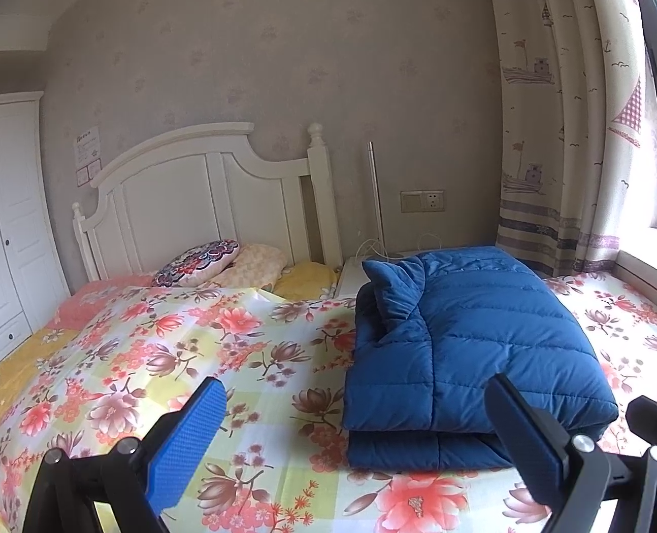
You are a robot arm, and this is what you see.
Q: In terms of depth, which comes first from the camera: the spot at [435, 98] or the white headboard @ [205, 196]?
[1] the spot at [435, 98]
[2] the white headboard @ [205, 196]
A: [1]
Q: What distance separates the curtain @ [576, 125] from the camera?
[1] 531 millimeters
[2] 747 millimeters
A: [1]
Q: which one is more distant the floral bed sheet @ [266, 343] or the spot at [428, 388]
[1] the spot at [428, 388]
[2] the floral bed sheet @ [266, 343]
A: [2]
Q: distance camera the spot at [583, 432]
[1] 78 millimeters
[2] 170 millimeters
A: [2]
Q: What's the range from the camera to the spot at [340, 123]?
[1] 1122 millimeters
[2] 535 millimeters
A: [1]
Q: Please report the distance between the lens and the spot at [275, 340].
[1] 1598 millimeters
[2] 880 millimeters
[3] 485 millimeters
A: [3]
